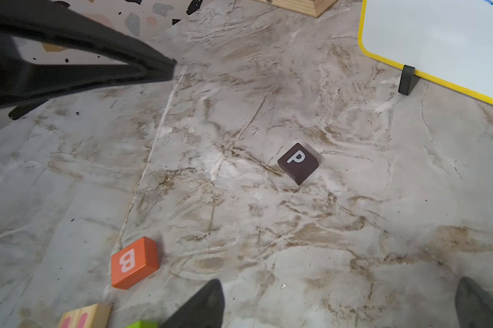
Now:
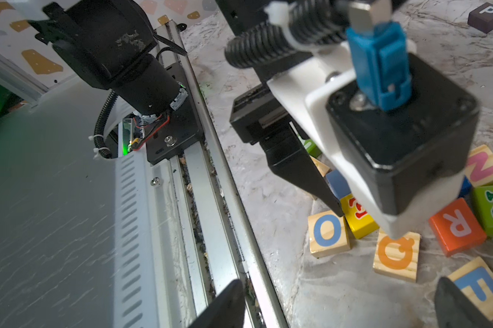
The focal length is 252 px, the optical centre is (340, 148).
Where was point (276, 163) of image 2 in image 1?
moved
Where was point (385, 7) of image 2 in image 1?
moved
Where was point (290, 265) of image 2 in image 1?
out of view
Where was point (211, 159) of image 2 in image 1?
out of view
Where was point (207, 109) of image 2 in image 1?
out of view
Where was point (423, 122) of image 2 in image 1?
moved
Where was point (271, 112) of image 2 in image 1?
out of view
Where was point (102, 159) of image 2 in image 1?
out of view
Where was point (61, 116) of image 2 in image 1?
out of view
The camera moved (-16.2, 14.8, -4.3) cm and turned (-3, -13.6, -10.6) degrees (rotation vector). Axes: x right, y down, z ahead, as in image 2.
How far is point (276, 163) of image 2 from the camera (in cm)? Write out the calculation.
In image 1: it moved, so can't triangulate
Depth by eye ≈ 13.4 cm
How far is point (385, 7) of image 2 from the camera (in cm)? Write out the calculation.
In image 1: it moved, so can't triangulate
Depth by eye ≈ 5.2 cm
